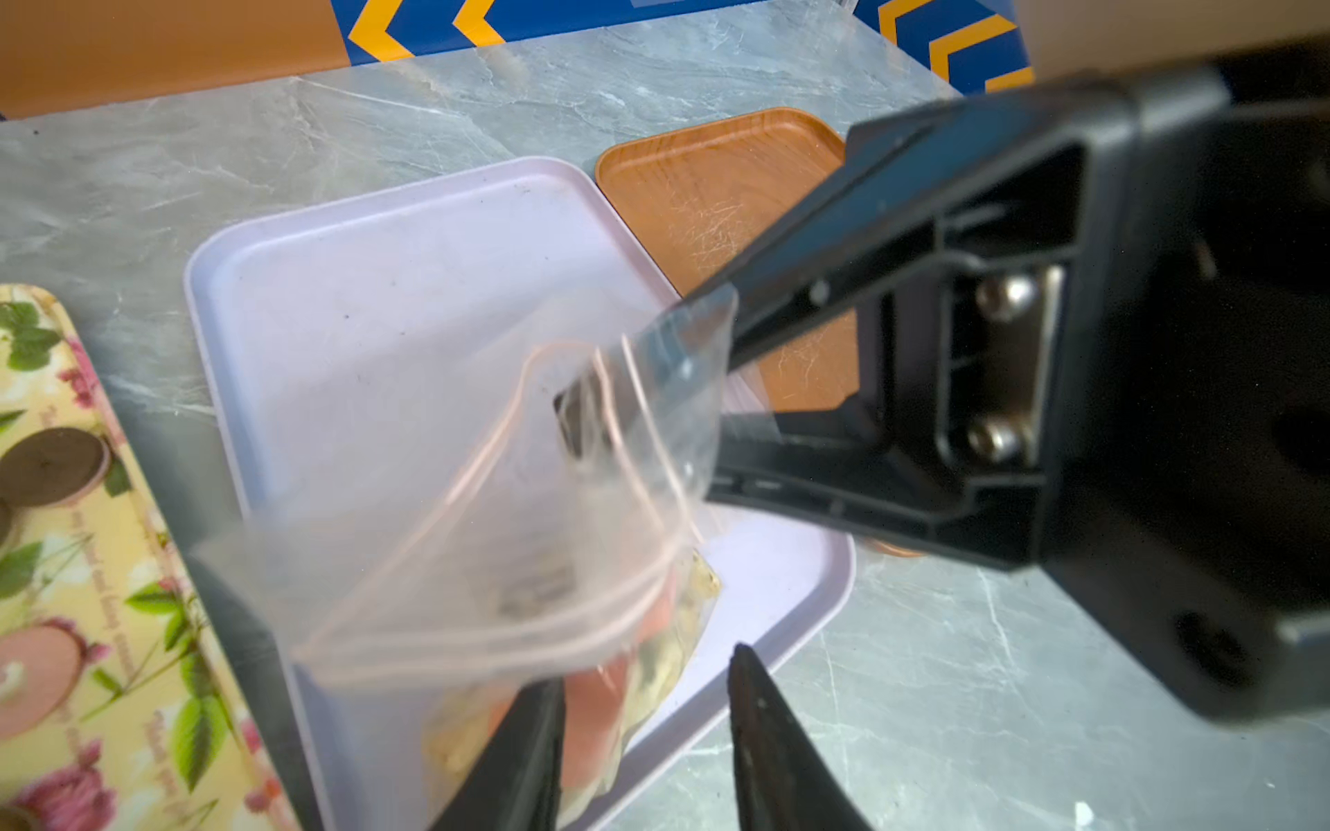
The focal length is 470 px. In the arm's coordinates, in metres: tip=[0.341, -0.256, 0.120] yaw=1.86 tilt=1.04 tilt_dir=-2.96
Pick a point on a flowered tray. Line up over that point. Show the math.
Flowered tray: pixel (145, 754)
Where the gripper would land: (604, 694)
Offset right in the image ≈ -0.148 m
Offset up in the image ≈ -0.017 m
Image right, in the arm's axes = (cos(yaw), sin(yaw)) = (cos(1.86), sin(1.86)) = (-0.285, 0.958)
Image up, in the arm's axes = (-sin(yaw), cos(yaw)) = (-0.958, -0.285)
Move = offset right · image right + offset up · image up = -0.148 · (-0.285, 0.958) + (-0.017) · (-0.958, -0.285) = (0.058, -0.137) m
New position = tip + move = (0.341, -0.256) + (0.058, -0.137) = (0.399, -0.393) m
Distance to move = √(0.058² + (-0.137)²) = 0.149 m
Already lined up (within 0.02 m)? 0.149 ≥ 0.02, so no
